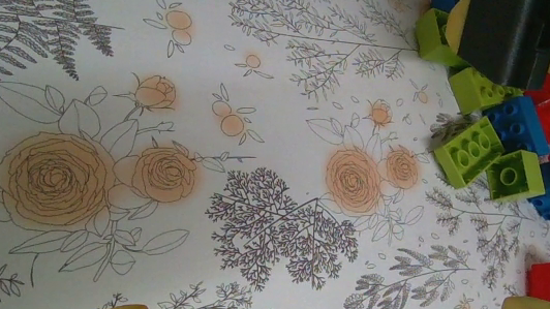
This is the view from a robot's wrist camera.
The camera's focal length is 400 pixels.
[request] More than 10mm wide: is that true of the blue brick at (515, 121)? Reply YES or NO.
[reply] YES
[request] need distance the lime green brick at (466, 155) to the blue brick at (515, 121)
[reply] 60mm
